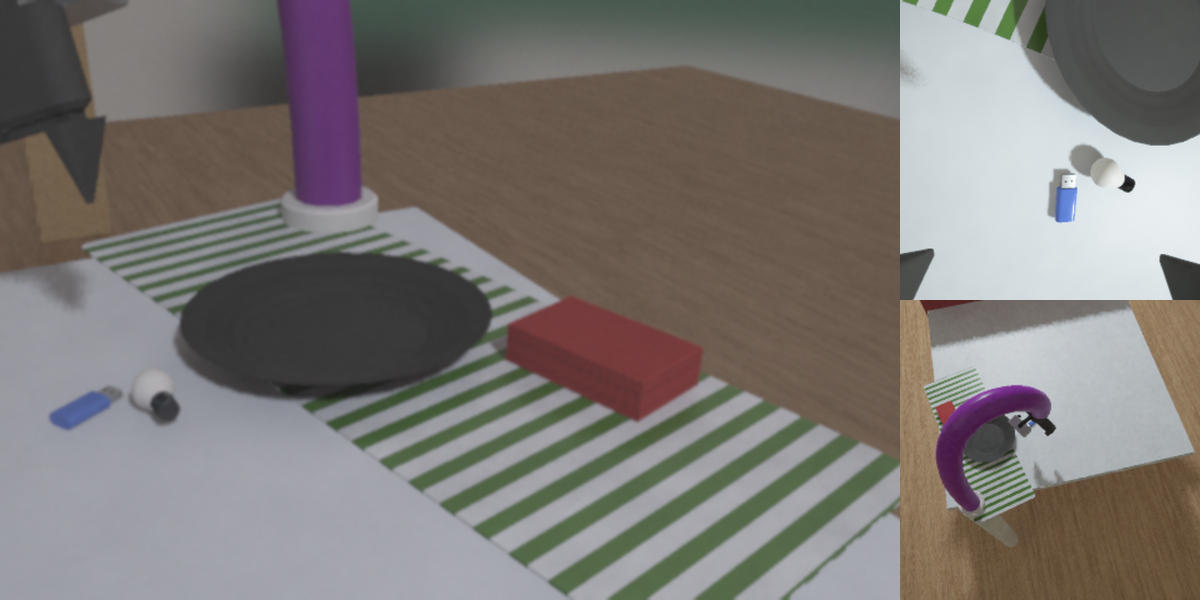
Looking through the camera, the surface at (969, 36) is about 0.190 m away.
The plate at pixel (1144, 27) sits 0.216 m from the camera.
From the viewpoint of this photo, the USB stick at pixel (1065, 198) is 0.231 m away.
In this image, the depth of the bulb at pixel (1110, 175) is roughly 0.218 m.
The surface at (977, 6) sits 0.183 m from the camera.
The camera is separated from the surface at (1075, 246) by 0.256 m.
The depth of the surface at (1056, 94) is 0.217 m.
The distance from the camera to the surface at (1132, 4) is 0.209 m.
